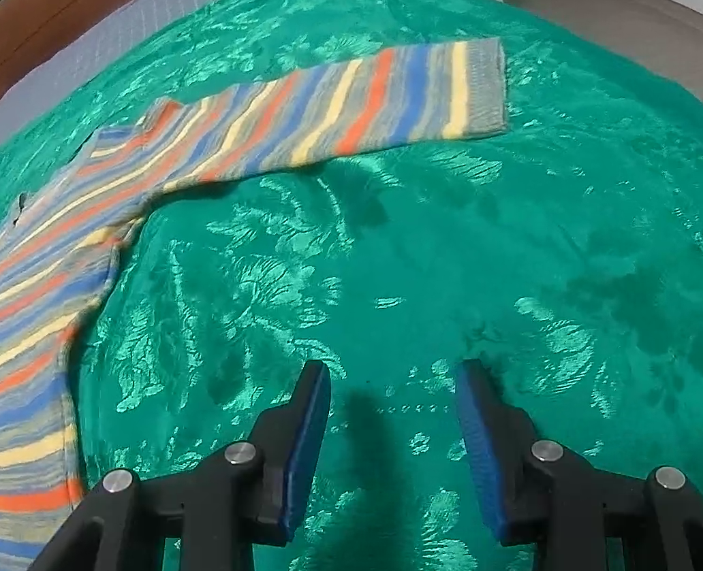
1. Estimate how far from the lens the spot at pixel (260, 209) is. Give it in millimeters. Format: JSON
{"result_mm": 213}
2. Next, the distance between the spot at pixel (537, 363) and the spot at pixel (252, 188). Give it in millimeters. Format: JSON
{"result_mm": 175}
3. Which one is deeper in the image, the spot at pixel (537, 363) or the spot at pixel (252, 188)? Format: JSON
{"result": "spot at pixel (252, 188)"}
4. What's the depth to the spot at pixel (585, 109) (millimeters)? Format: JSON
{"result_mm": 167}
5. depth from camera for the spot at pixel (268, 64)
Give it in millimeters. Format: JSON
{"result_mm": 336}
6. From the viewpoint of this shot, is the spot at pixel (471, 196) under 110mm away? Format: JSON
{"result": false}
